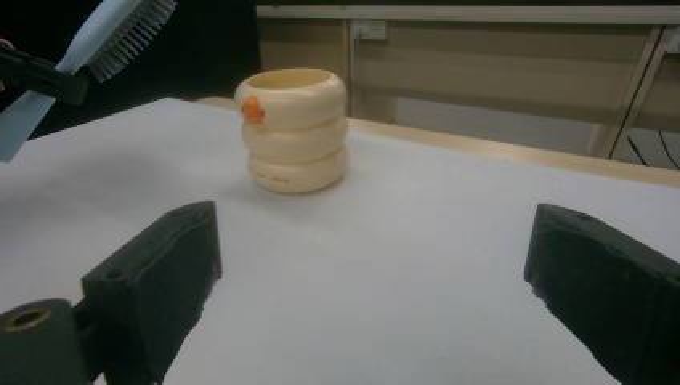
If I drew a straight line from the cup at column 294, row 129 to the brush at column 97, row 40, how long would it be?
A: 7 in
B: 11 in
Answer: A
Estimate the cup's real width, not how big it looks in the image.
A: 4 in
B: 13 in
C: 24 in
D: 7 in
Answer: A
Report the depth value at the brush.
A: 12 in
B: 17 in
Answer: A
